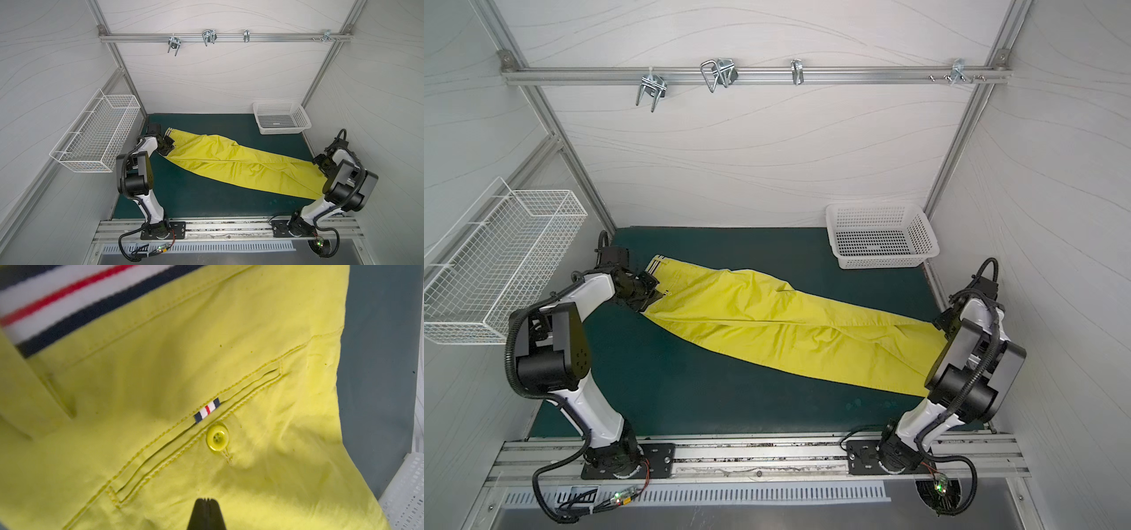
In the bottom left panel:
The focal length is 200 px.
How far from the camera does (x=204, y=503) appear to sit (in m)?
0.088

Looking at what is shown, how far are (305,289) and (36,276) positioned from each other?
0.418 feet

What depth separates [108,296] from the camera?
0.243 feet

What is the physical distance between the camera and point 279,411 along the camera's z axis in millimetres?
149

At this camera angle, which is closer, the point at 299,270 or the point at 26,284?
the point at 26,284

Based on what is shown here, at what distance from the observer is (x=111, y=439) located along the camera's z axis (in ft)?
0.285

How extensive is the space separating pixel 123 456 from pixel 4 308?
0.213 ft

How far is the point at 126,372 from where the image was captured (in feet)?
0.280

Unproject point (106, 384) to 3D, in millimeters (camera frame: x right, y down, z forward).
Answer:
(-43, -5, 81)

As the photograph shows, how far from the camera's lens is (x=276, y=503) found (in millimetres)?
138

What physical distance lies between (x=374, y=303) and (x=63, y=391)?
0.947 ft

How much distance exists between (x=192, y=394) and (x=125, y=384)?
0.111 feet

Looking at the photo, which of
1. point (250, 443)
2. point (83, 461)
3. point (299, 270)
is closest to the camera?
point (83, 461)

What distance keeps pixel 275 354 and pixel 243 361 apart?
0.026 meters

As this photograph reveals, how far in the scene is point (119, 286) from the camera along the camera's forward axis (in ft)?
0.246

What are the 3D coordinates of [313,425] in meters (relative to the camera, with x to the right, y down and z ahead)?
(0.091, 0.023, 0.184)

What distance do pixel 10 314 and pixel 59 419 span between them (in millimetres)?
35

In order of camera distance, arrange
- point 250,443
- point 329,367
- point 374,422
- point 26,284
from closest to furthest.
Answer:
point 26,284 < point 250,443 < point 329,367 < point 374,422

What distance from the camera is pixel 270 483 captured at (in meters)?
0.142

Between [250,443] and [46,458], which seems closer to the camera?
[46,458]

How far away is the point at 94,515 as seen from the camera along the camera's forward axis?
9.0 centimetres

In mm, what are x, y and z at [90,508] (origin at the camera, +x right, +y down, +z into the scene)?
(-55, 47, 89)
